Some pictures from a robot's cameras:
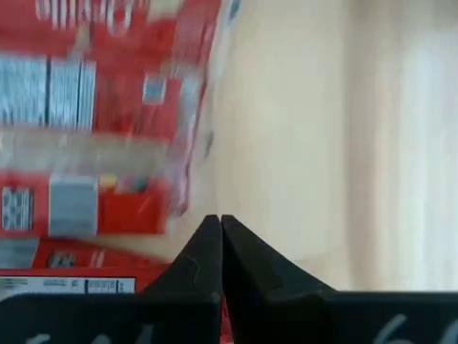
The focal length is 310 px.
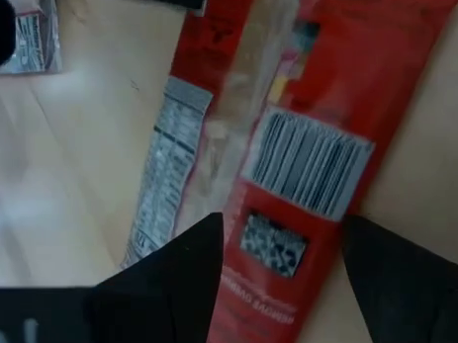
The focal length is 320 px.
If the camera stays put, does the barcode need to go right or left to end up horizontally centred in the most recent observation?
Left
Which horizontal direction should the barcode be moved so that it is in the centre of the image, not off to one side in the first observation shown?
Right
